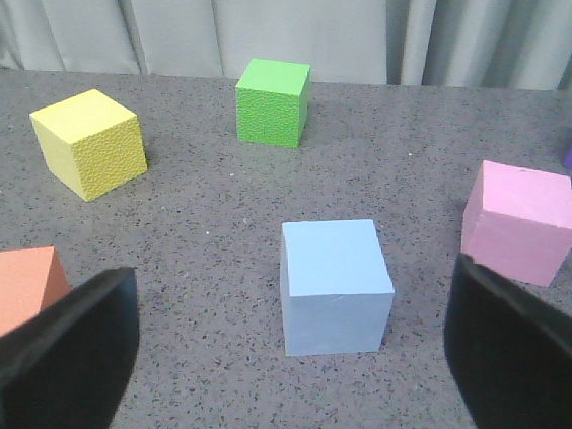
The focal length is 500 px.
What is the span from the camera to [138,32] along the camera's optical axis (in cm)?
54.4

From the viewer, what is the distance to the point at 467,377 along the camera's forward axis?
9.9 centimetres

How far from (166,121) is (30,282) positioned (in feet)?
0.883

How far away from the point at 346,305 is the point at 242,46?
1.256 feet

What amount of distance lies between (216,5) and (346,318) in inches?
15.60

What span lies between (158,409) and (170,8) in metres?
0.404

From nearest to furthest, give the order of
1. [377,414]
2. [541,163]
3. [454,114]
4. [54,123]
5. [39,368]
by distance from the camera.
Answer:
[39,368]
[377,414]
[54,123]
[541,163]
[454,114]

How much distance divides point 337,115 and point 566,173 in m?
0.229

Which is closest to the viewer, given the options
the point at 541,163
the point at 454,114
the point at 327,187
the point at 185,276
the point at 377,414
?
the point at 377,414

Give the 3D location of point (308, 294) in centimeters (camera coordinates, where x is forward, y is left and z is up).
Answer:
(28.0, -1.3, -4.4)

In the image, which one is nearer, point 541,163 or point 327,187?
point 327,187

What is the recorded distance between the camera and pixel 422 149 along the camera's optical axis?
0.490 m

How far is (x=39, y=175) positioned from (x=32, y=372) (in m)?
0.417

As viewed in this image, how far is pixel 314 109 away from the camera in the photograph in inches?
21.22

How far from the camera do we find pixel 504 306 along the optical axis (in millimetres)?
87

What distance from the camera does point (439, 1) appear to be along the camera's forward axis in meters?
0.547

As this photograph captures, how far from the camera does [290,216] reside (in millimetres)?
414

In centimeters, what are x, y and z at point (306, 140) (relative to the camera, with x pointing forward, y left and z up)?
(49.5, -2.1, 7.4)

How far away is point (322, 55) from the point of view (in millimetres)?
566

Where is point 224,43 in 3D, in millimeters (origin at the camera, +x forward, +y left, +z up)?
(567, 71, 198)

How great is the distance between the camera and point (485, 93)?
0.575 metres

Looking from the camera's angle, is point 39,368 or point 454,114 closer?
point 39,368

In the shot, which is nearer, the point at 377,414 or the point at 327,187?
the point at 377,414
